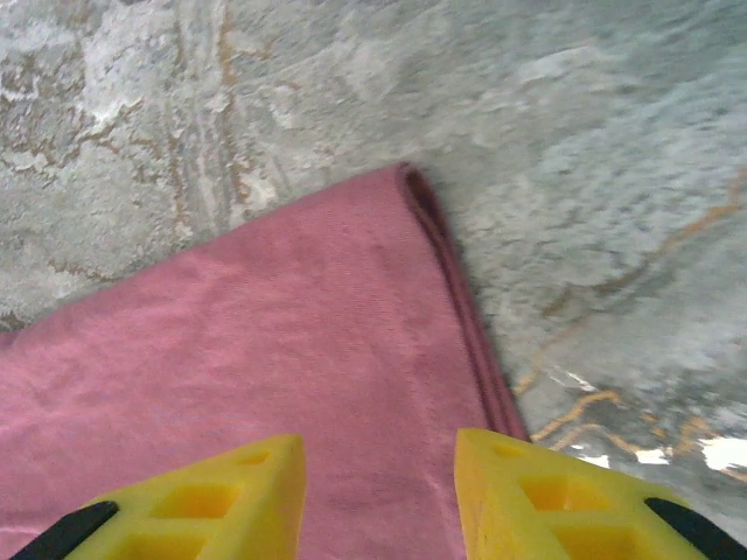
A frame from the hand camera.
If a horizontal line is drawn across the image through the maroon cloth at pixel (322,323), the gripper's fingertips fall below it.
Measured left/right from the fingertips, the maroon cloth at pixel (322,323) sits 1.7 cm to the left.
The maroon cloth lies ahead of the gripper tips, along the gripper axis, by 5.4 cm.
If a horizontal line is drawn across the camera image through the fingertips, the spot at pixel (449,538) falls below it.
